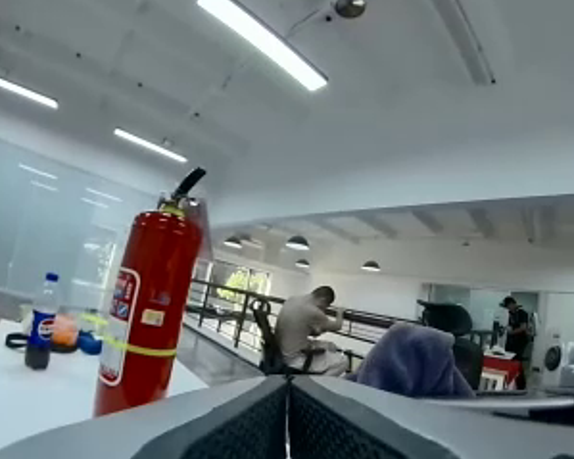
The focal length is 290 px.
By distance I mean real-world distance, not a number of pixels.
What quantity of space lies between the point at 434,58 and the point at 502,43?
2.374 ft

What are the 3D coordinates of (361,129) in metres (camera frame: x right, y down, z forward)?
(0.955, -1.281, 3.547)

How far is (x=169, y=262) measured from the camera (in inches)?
18.26

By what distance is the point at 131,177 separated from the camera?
5.126 metres

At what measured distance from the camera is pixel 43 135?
13.227ft

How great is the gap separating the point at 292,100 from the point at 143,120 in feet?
9.574

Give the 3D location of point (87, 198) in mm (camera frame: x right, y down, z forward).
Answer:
(-3537, -556, 4547)

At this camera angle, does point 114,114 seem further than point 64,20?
Yes

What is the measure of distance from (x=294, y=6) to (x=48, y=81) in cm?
424.1

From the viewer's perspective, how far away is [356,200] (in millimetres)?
3407

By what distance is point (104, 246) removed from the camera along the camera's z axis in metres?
4.684

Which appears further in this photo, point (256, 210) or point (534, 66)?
point (256, 210)

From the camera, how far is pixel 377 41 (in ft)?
8.643

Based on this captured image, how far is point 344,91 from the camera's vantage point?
11.492ft

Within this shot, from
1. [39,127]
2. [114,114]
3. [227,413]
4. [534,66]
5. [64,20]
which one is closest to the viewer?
[227,413]

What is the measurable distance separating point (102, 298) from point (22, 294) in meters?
1.368

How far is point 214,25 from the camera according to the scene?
9.477 ft

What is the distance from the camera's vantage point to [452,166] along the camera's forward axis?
2.623 metres

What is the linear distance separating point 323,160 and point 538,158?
2.567 m

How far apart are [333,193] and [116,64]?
3771mm

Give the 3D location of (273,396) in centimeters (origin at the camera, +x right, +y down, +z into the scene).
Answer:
(-0.5, 5.9, 9.3)

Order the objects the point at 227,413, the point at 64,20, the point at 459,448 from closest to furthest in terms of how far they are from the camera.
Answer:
the point at 459,448 → the point at 227,413 → the point at 64,20

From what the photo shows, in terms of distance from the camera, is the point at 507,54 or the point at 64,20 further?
the point at 64,20
